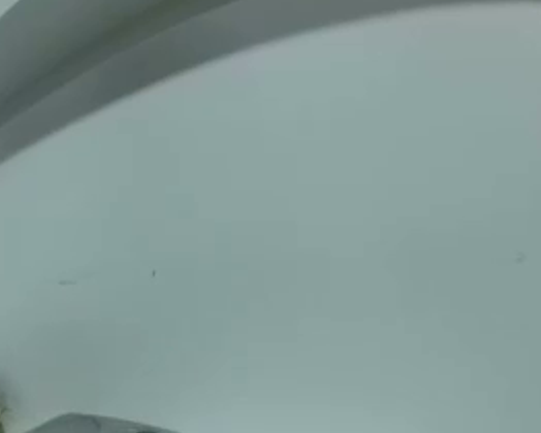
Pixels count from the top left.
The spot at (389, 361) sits 32.9 centimeters from the camera.
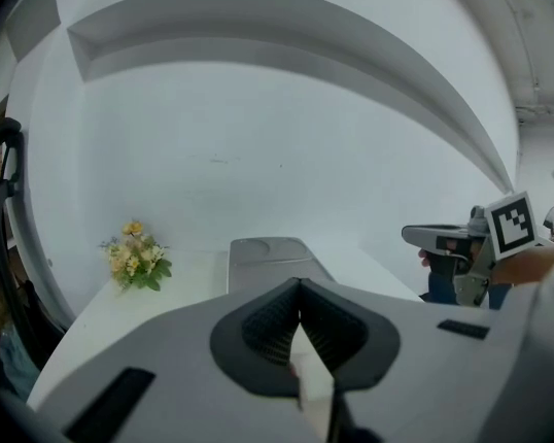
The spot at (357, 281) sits 39.5 centimeters from the camera.
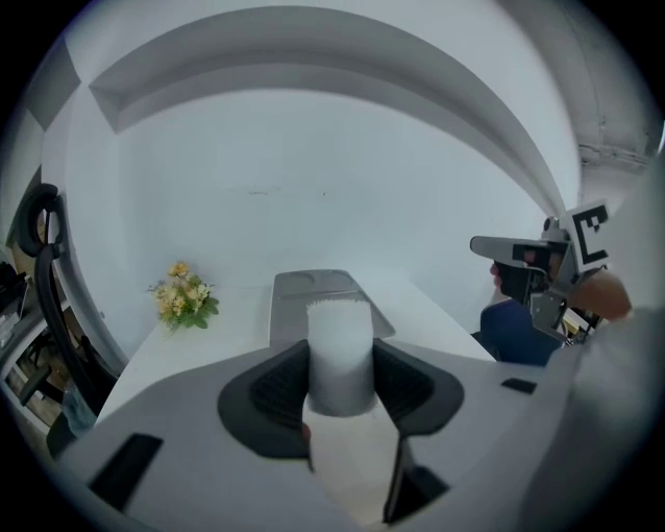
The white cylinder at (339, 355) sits 9.6 centimeters from the camera.
